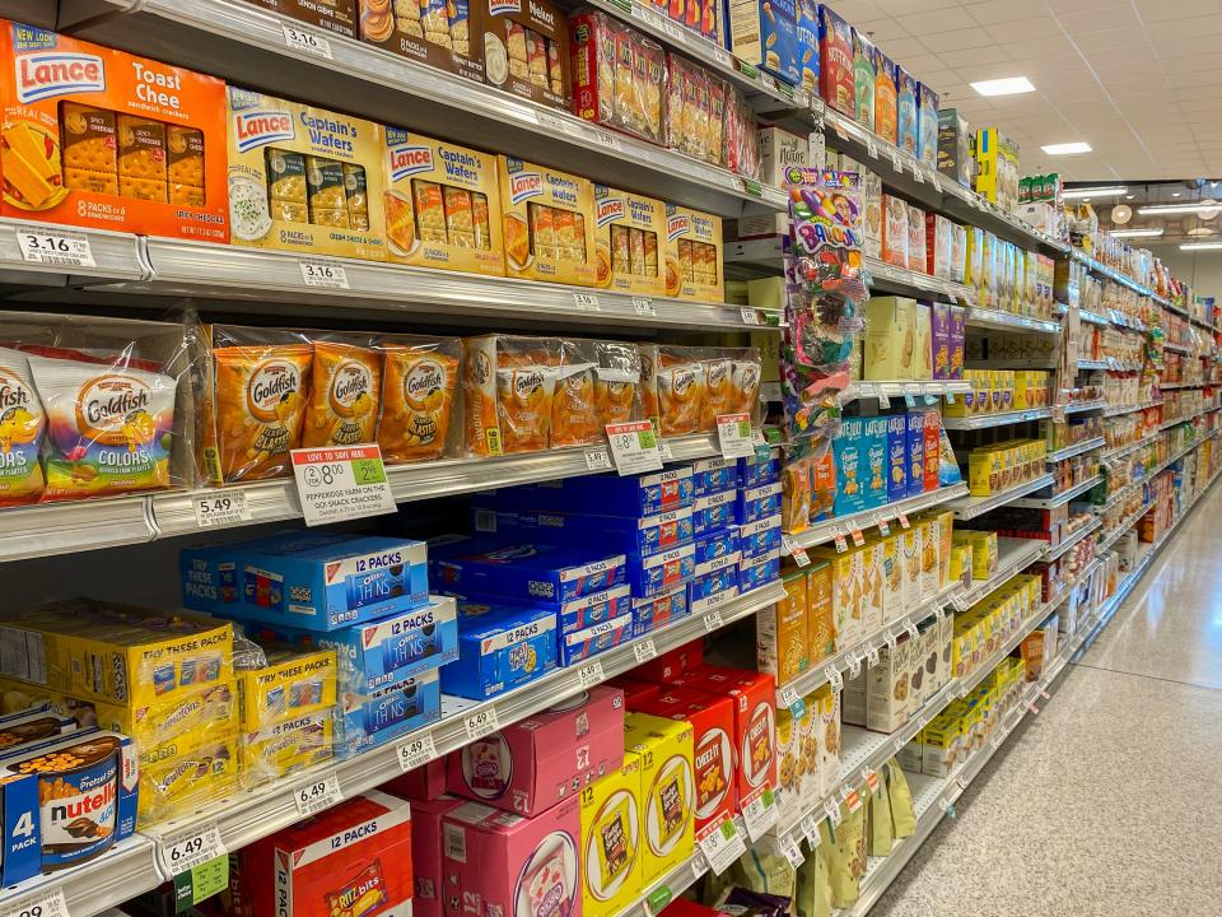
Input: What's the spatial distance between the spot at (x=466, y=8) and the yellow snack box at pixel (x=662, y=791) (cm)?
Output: 98
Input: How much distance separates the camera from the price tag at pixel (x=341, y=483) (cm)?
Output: 120
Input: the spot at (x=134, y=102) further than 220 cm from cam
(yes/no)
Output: no
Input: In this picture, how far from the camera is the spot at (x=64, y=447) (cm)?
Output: 103
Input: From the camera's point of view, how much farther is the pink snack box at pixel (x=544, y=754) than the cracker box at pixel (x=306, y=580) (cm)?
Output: 23
